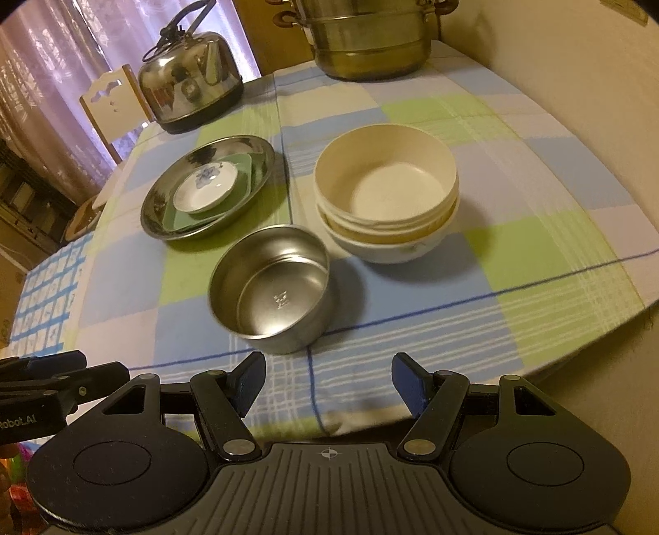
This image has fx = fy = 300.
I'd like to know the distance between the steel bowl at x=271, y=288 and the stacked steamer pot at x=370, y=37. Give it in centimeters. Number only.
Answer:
47.5
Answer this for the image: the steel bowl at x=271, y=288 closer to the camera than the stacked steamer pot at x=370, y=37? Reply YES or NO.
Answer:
YES
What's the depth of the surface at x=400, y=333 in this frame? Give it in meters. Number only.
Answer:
0.249
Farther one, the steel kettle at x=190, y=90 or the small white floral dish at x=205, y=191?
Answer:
steel kettle
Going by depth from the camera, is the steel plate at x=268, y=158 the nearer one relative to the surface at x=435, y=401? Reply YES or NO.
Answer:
NO
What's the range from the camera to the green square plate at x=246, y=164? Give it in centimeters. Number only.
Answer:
41.1
